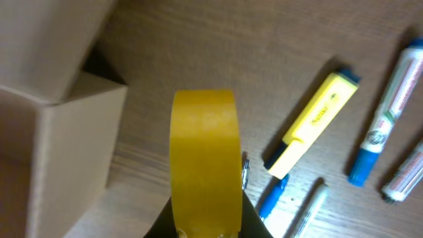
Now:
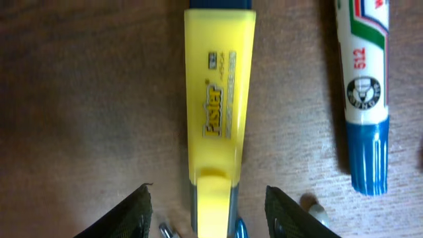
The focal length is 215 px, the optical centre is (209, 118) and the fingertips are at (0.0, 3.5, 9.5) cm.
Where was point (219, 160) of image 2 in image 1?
[306, 137]
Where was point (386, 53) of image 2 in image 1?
[391, 127]
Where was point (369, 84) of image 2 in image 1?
[379, 135]
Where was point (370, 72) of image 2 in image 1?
[382, 130]
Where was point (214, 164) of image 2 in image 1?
[303, 137]
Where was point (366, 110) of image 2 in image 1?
[372, 145]
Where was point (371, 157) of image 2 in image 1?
[365, 167]
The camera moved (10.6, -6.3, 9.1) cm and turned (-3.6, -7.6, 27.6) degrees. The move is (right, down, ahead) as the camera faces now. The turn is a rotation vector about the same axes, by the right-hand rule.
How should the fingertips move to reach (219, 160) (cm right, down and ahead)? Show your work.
In image 1: (306, 137)
Lens distortion: small
With the camera's turn undone = (306, 137) rotated by (3.6, 7.6, -27.6) degrees = (336, 67)
Shift in x = 336 - 219 = 117 px
Pixels from centre = 336 - 209 = 127 px
Depth = (focal length · move right - pixels from centre · move ahead) / shift = (215 · 10.6 - 127 · 9.1) / 117 = (2279 - 1155.7) / 117 = 1123.3 / 117 = 9.6 cm
Right of the camera = (x - centre x) · depth / focal length = (219 - 209) · 9.6 / 215 = 0.4 cm
Down from the camera = (y - centre y) · depth / focal length = (160 - 118) · 9.6 / 215 = 1.9 cm
From the fingertips = (right, down, depth) - fingertips = (0.4, 1.9, 9.6) - (0.0, 3.5, 9.5) = (0.4, -1.6, 0.1) cm
Would closing now pinch that exact spot? maybe
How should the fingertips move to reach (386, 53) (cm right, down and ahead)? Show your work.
In image 1: (391, 127)
Lens distortion: too large to triangulate
Estimated depth ≈ 7.6 cm
Right of the camera = (x - centre x) · depth / focal length = (386 - 209) · 7.6 / 215 = 6.3 cm
Down from the camera = (y - centre y) · depth / focal length = (53 - 118) · 7.6 / 215 = -2.3 cm
From the fingertips = (right, down, depth) - fingertips = (6.3, -2.3, 7.6) - (0.0, 3.5, 9.5) = (6.3, -5.8, -1.9) cm
Would closing now pinch that exact spot? no
